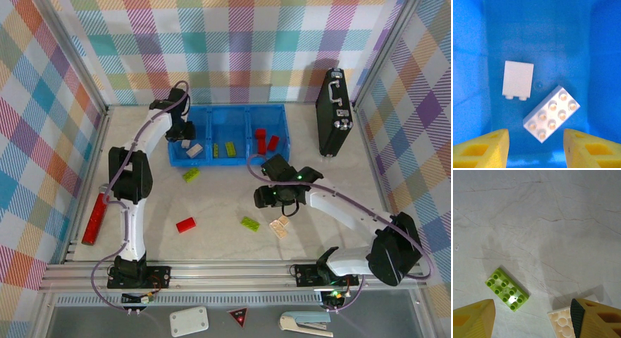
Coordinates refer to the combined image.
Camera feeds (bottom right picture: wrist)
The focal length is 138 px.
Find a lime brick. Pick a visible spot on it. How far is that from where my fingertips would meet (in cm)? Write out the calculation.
Where the fingertips would meet: at (532, 306), depth ≈ 9.3 cm
Lime brick: at (507, 289), depth ≈ 20.0 cm
Forward = object depth − fingertip depth = 20.0 − 9.3 = 10.7 cm
Right of the fingertips ≈ -3.6 cm
Down from the fingertips ≈ 1.6 cm
Straight-line distance = √(forward² + right² + down²) = √(10.7² + (-3.6)² + 1.6²) = 11.4 cm
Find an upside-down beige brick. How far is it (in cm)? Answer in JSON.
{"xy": [562, 322], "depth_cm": 17.8}
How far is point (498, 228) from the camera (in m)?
0.199
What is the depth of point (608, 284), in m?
0.179
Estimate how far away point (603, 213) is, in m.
0.168
